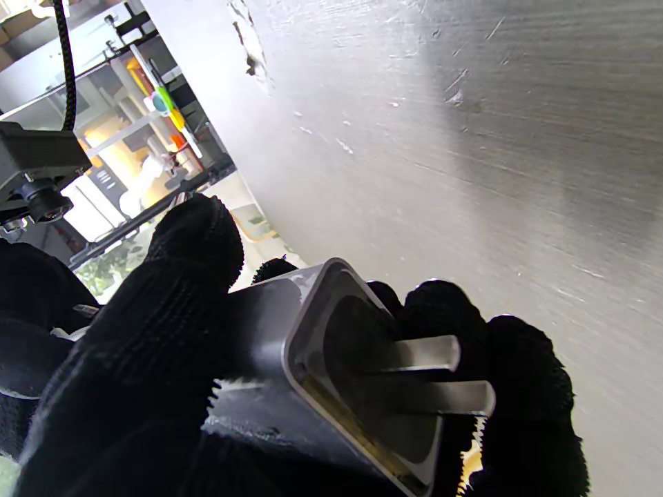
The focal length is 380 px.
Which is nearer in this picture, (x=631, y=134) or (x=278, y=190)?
(x=631, y=134)

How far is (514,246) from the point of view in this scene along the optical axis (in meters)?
0.187

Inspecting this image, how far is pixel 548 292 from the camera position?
0.184 m

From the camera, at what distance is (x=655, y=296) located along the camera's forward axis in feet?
0.450

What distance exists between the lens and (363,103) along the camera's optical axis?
0.747 feet

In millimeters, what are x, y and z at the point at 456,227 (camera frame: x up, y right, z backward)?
(11, 69, -220)

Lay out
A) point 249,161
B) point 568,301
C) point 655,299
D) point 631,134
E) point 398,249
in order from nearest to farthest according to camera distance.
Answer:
point 631,134
point 655,299
point 568,301
point 398,249
point 249,161

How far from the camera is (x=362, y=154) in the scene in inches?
10.65

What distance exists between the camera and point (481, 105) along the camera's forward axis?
155mm

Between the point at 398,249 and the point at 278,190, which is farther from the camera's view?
the point at 278,190

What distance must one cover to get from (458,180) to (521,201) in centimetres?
3.5

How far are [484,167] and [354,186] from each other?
15.4cm

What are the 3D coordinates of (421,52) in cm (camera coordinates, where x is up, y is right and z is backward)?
(8.1, 3.6, -16.5)

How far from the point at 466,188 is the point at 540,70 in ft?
0.234

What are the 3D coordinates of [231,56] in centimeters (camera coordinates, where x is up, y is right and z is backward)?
(19.7, -10.3, -38.6)

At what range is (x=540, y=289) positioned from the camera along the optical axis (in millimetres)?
188

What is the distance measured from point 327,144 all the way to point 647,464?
0.896 feet

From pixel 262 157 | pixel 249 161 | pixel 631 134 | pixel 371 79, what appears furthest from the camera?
pixel 249 161

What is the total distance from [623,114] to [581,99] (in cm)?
1.2

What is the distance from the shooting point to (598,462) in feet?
0.769

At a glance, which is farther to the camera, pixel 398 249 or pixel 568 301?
pixel 398 249

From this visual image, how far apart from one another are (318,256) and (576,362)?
48.2 cm

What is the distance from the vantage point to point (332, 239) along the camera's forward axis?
1.632ft
